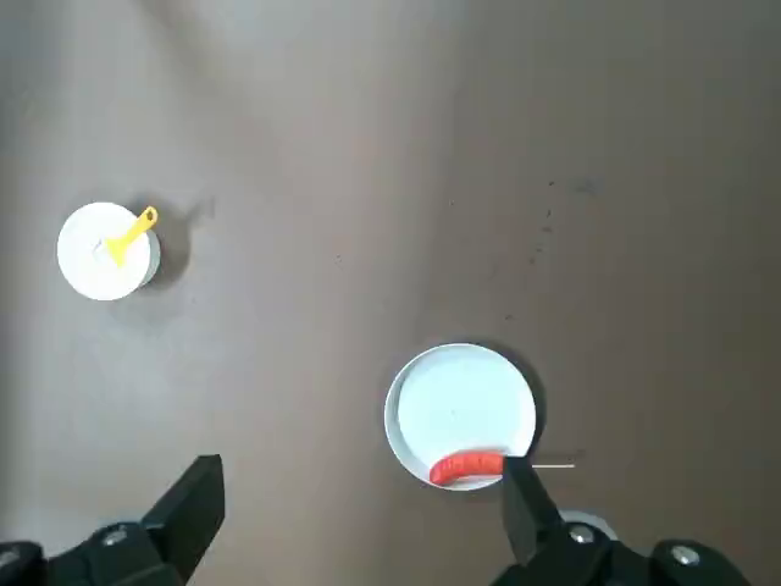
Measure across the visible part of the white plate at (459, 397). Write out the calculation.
Physical size ≈ 18.4 cm
Opposite edges: (386, 429), (528, 386)
Apparent size = √((528 − 386)² + (429 − 386)²) = 148 px
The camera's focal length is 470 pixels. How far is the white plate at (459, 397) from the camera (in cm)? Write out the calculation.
Distance = focal length × physical size / apparent size = 470 × 18.4 / 148 = 58.4 cm
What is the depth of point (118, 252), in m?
0.586
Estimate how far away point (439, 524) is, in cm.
60.4
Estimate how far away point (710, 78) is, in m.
0.553
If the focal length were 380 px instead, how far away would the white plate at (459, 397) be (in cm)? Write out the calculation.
Distance = focal length × physical size / apparent size = 380 × 18.4 / 148 = 47.2 cm
